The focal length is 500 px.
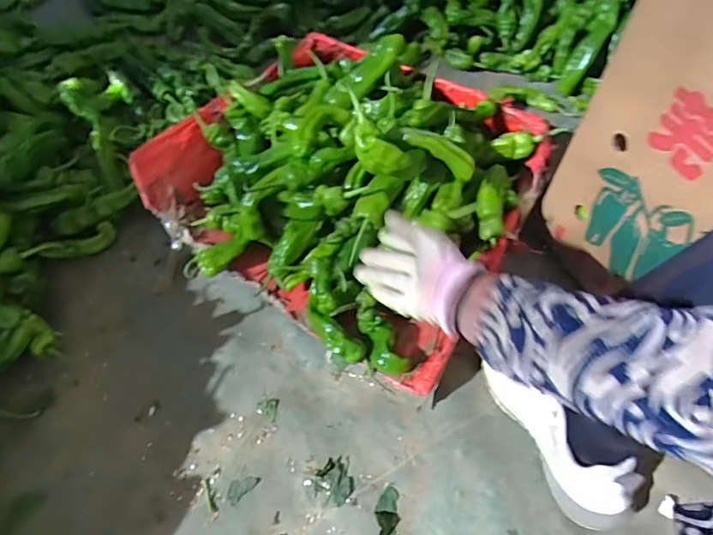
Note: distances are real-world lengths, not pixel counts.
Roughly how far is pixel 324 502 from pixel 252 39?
97.3 cm

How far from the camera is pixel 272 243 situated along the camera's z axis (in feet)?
2.61

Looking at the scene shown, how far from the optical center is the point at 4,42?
1071mm

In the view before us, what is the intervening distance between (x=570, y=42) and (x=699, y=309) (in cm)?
89.3

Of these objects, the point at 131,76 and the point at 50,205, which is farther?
the point at 131,76

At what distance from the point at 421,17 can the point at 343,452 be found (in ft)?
2.99

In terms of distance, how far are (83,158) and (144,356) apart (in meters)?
0.41

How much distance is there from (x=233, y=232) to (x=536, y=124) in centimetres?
50.9

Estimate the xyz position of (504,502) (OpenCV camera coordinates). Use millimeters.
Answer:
(186, 297, 629)

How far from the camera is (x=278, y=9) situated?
1.12 meters

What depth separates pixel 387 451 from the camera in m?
0.67

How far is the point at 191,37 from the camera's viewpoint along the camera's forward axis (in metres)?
1.20

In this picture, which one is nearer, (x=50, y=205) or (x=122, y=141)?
(x=50, y=205)

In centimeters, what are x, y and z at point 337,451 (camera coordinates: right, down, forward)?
(-2.6, 24.9, 67.5)

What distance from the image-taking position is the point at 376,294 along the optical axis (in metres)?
0.58

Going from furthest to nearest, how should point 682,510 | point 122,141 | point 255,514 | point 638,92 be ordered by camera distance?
point 122,141
point 255,514
point 638,92
point 682,510

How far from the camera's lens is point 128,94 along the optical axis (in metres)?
0.98

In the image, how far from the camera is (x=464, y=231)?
0.72 m

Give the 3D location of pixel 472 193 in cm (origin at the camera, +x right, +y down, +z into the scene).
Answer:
(17.8, -11.3, 76.3)

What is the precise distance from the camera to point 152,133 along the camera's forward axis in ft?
3.00

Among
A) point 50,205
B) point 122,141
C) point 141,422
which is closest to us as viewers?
point 141,422

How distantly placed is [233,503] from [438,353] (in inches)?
12.89

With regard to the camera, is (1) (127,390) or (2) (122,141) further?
(2) (122,141)
